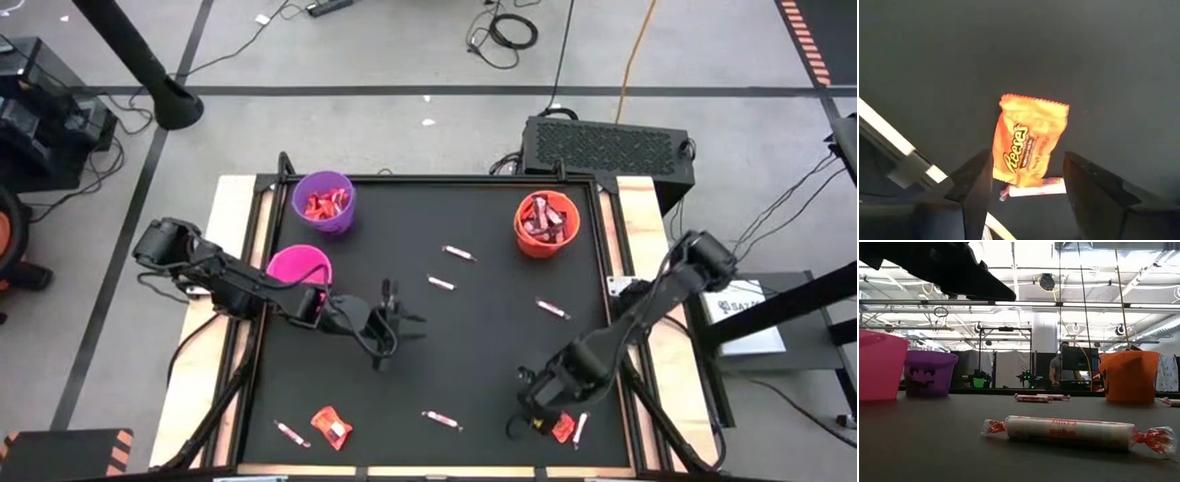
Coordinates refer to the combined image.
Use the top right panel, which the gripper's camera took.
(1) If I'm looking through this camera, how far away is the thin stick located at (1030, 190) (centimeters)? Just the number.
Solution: 20.1
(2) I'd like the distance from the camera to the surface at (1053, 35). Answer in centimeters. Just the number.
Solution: 15.0
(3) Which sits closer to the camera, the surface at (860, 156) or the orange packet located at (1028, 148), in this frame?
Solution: orange packet located at (1028, 148)
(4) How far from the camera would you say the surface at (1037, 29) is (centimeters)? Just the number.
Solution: 14.9
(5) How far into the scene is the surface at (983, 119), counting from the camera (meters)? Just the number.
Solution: 0.186
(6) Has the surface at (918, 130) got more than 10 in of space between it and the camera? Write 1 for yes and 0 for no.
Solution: 0
